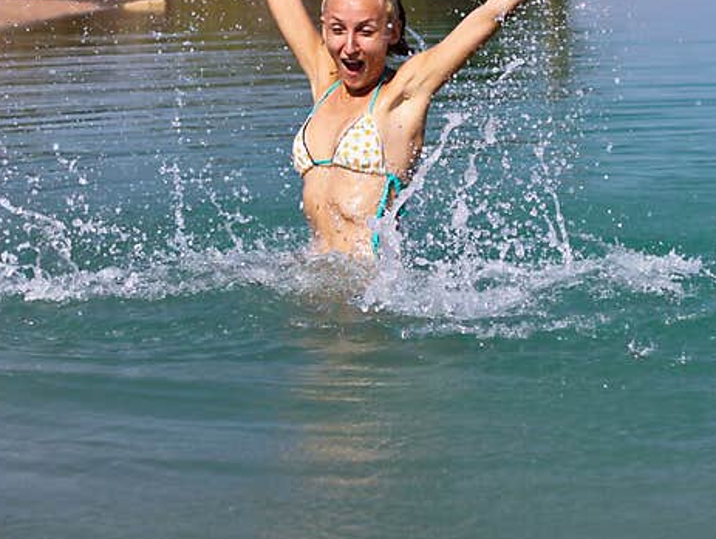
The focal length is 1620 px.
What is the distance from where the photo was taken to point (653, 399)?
20.2 feet

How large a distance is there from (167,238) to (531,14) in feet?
59.7

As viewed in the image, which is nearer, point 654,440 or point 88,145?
point 654,440

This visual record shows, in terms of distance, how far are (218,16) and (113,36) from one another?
12.2ft

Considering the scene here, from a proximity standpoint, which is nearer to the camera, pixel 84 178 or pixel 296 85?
pixel 84 178

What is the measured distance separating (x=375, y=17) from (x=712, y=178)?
4331mm

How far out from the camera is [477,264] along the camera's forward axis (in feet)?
27.1

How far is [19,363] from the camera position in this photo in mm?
6741

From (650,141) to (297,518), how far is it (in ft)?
25.4

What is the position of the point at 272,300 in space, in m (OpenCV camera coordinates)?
(-0.39, 0.14, 7.54)

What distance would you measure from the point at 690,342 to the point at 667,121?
6.58 metres

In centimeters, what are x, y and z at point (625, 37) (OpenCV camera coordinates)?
(347, -301, 2110)

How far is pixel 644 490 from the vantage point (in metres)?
5.24

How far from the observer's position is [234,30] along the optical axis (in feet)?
77.7

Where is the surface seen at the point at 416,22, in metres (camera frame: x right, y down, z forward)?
(0.87, -3.66, 23.88)

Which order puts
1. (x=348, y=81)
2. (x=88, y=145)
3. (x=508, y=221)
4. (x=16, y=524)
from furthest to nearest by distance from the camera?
(x=88, y=145)
(x=508, y=221)
(x=348, y=81)
(x=16, y=524)

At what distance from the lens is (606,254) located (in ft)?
27.9

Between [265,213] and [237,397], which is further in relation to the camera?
[265,213]

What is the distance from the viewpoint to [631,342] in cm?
686

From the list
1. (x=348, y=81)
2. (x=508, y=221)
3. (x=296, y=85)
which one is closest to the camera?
(x=348, y=81)

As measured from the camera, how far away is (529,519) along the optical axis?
502 centimetres

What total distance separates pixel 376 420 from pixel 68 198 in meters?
4.88

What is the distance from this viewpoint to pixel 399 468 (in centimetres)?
545
